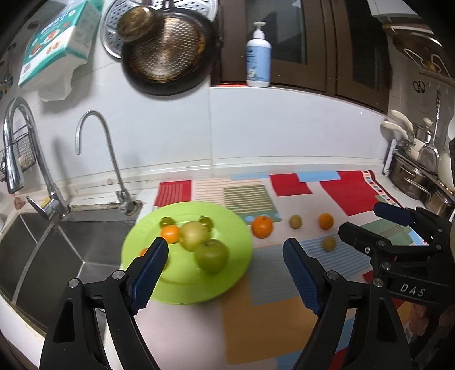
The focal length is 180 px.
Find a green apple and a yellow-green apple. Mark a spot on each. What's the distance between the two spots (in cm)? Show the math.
Green apple: pixel (212, 254), depth ~ 22.1 cm
Yellow-green apple: pixel (193, 234), depth ~ 25.5 cm
Gap across the image ~ 3.6 cm
Depth gap = 25.5 - 22.1 = 3.4 cm
Distance = sqrt(gap across the image**2 + depth gap**2) = sqrt(3.6**2 + 3.4**2) = 5.0 cm
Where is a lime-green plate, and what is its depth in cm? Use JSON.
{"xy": [227, 273], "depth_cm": 23.0}
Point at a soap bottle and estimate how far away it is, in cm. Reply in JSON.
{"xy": [258, 57], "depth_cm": 32.0}
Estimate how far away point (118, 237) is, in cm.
33.4
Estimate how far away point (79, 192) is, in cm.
42.9
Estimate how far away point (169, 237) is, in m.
0.274
